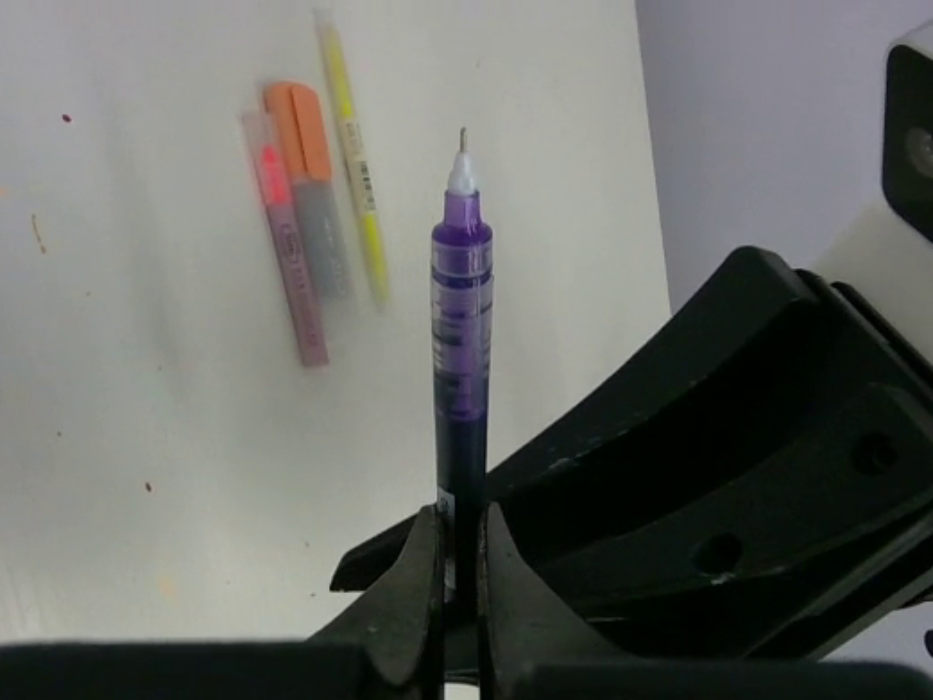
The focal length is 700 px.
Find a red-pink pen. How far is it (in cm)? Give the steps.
Position in the image: (289, 269)
Endpoints: (256, 114), (318, 366)
Size in the image = sqrt((318 - 256)**2 + (366 - 114)**2) = 260 px
Physical size ~ 11.7 cm
Depth = focal length * physical size / size in the image = 700 * 11.7 / 260 = 31.5 cm
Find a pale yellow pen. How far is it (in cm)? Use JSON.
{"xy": [350, 153], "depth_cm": 35.6}
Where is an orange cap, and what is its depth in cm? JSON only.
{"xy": [307, 131], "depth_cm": 31.8}
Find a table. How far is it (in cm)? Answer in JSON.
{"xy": [83, 466], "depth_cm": 25.1}
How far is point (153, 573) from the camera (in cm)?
27.0
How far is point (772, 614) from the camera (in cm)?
14.4
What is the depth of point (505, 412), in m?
0.46
